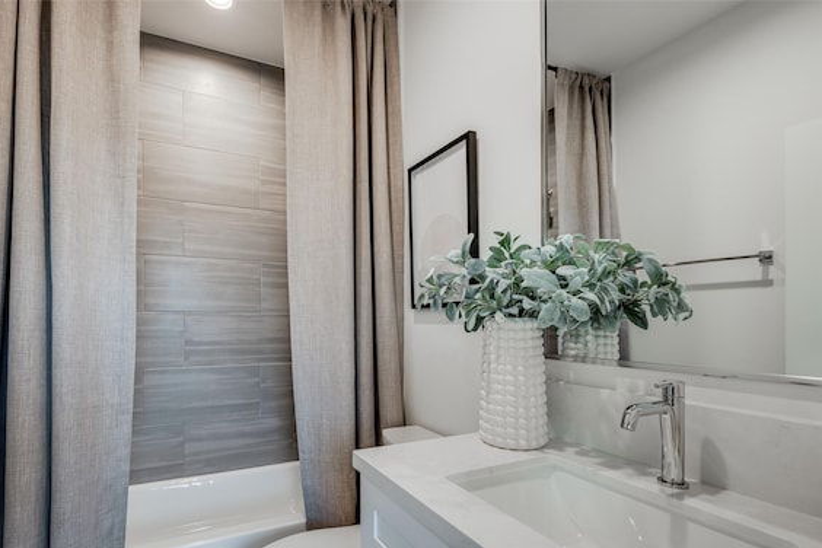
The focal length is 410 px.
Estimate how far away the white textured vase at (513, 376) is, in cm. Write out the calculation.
Opposite edges: (513, 318), (513, 450)
Physical size ≈ 30.8 cm
Apparent size = 450 - 318 = 132 px
Distance = focal length · physical size / apparent size = 410 · 30.8 / 132 = 95.7 cm
